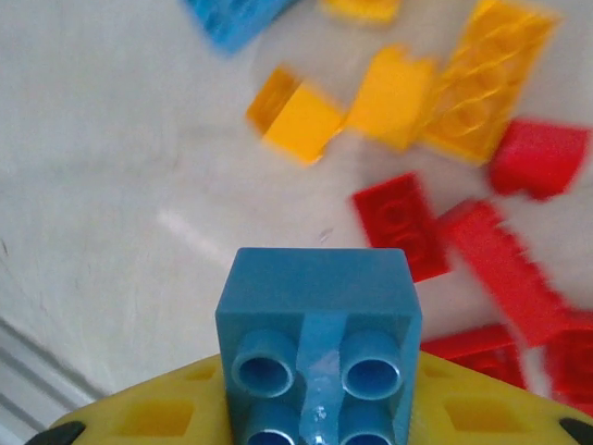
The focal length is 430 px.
The depth of the blue brick at pixel (319, 326) is 6.8 cm.
The depth of the spot at pixel (24, 172) is 25.6 cm.
The camera sees the spot at pixel (234, 285) at a depth of 7.5 cm.
A string stretched from the blue brick at pixel (319, 326) to the spot at pixel (367, 254) would measure 2.1 cm.
